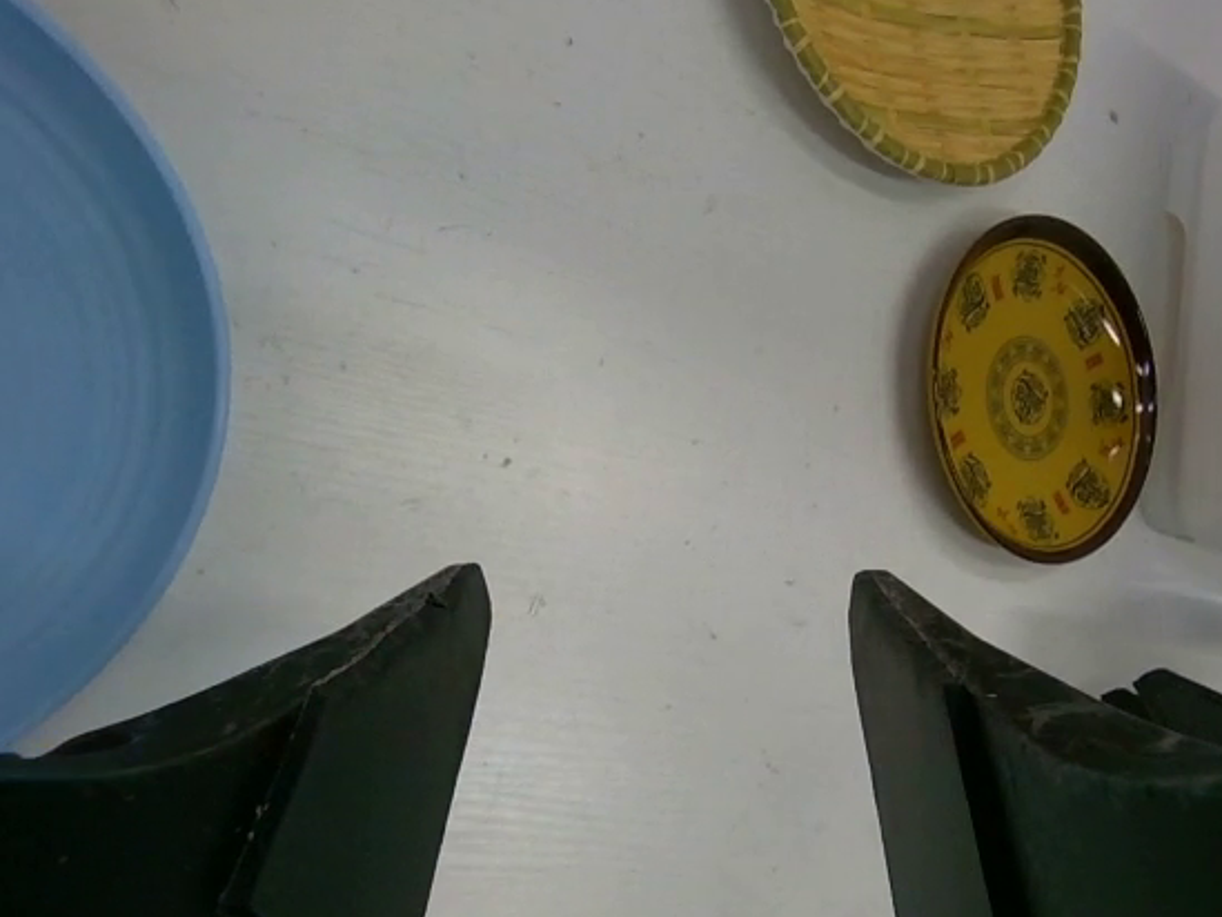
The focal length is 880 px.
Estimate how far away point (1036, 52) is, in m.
0.375
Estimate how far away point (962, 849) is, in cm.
8.5
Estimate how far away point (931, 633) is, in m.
0.109
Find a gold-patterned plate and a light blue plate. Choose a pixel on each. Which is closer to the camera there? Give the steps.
Gold-patterned plate: at (1040, 352), depth ≈ 39.3 cm
Light blue plate: at (112, 303), depth ≈ 21.0 cm
Depths: 21.0 < 39.3
Closer to the camera: light blue plate
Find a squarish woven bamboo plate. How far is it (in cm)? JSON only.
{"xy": [938, 47], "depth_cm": 35.5}
